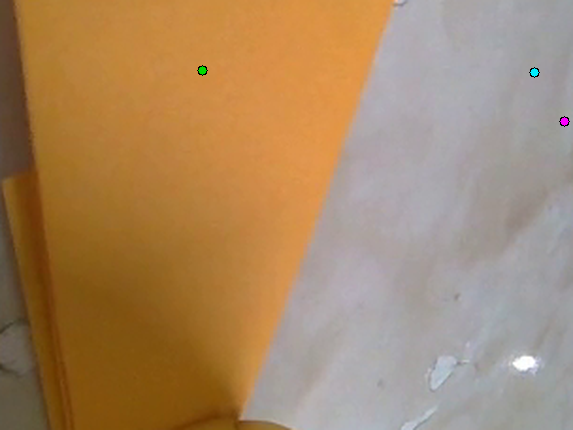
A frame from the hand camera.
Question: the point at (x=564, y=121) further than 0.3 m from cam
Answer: No

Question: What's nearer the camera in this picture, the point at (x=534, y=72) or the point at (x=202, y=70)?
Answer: point at (x=202, y=70)

